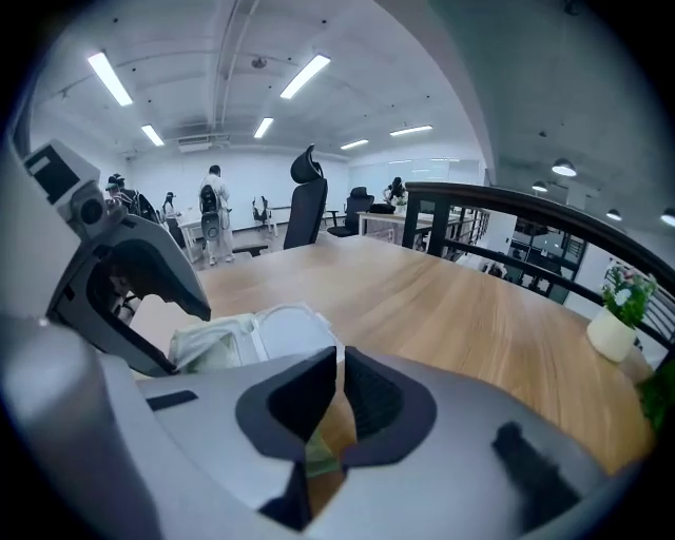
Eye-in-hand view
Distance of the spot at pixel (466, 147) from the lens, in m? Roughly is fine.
roughly 3.03 metres

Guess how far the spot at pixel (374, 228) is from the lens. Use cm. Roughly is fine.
roughly 233 centimetres

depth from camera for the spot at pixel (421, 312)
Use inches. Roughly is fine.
roughly 10 inches

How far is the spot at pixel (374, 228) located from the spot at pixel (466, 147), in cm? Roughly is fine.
roughly 405 centimetres

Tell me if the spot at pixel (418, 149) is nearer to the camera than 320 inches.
yes

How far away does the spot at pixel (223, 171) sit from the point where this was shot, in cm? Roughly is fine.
roughly 362 centimetres

